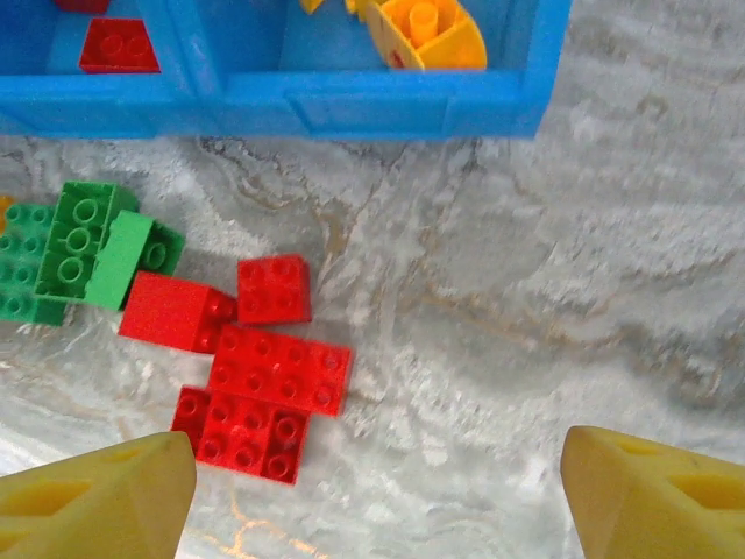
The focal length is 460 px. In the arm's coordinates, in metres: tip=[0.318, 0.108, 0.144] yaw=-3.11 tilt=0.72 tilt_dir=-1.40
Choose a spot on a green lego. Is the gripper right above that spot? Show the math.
Green lego: pixel (29, 221)
Going straight down, the gripper lands at: (411, 425)
Offset right in the image ≈ -0.199 m
Offset up in the image ≈ 0.107 m
Image right, in the arm's axes = (cos(yaw), sin(yaw)) = (cos(-3.11), sin(-3.11)) = (-1.000, -0.032)
Image up, in the arm's axes = (-sin(yaw), cos(yaw)) = (0.032, -1.000)
Move = offset right × image right + offset up × image up = -0.199 × (-1.000, -0.032) + 0.107 × (0.032, -1.000) = (0.202, -0.101) m
New position = tip + move = (0.318, 0.108) + (0.202, -0.101) = (0.520, 0.007) m
Length of the move = √(0.202² + (-0.101)²) = 0.226 m
Lined up (within 0.02 m)? 0.226 ≥ 0.02, so no
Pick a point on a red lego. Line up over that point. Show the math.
Red lego: pixel (175, 313)
Going straight down, the gripper lands at: (411, 425)
Offset right in the image ≈ -0.103 m
Offset up in the image ≈ 0.051 m
Image right, in the arm's axes = (cos(yaw), sin(yaw)) = (cos(-3.11), sin(-3.11)) = (-1.000, -0.032)
Image up, in the arm's axes = (-sin(yaw), cos(yaw)) = (0.032, -1.000)
Move = offset right × image right + offset up × image up = -0.103 × (-1.000, -0.032) + 0.051 × (0.032, -1.000) = (0.105, -0.048) m
New position = tip + move = (0.318, 0.108) + (0.105, -0.048) = (0.423, 0.060) m
Length of the move = √(0.105² + (-0.048)²) = 0.115 m
Lined up to begin with (within 0.02 m)? 0.115 ≥ 0.02, so no
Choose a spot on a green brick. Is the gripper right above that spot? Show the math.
Green brick: pixel (141, 243)
Going straight down, the gripper lands at: (411, 425)
Offset right in the image ≈ -0.123 m
Offset up in the image ≈ 0.086 m
Image right, in the arm's axes = (cos(yaw), sin(yaw)) = (cos(-3.11), sin(-3.11)) = (-1.000, -0.032)
Image up, in the arm's axes = (-sin(yaw), cos(yaw)) = (0.032, -1.000)
Move = offset right × image right + offset up × image up = -0.123 × (-1.000, -0.032) + 0.086 × (0.032, -1.000) = (0.126, -0.082) m
New position = tip + move = (0.318, 0.108) + (0.126, -0.082) = (0.444, 0.026) m
Length of the move = √(0.126² + (-0.082)²) = 0.150 m
Lined up (within 0.02 m)? 0.150 ≥ 0.02, so no
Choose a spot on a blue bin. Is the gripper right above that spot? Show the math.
Blue bin: pixel (332, 76)
Going straight down, the gripper lands at: (411, 425)
Offset right in the image ≈ -0.024 m
Offset up in the image ≈ 0.148 m
Image right, in the arm's axes = (cos(yaw), sin(yaw)) = (cos(-3.11), sin(-3.11)) = (-1.000, -0.032)
Image up, in the arm's axes = (-sin(yaw), cos(yaw)) = (0.032, -1.000)
Move = offset right × image right + offset up × image up = -0.024 × (-1.000, -0.032) + 0.148 × (0.032, -1.000) = (0.029, -0.147) m
New position = tip + move = (0.318, 0.108) + (0.029, -0.147) = (0.347, -0.039) m
Length of the move = √(0.029² + (-0.147)²) = 0.150 m
Lined up (within 0.02 m)? 0.150 ≥ 0.02, so no
